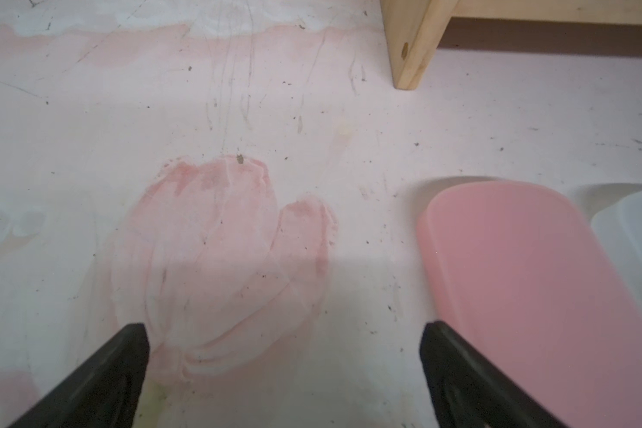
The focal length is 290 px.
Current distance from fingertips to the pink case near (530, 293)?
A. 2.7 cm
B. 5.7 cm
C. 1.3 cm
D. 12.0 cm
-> D. 12.0 cm
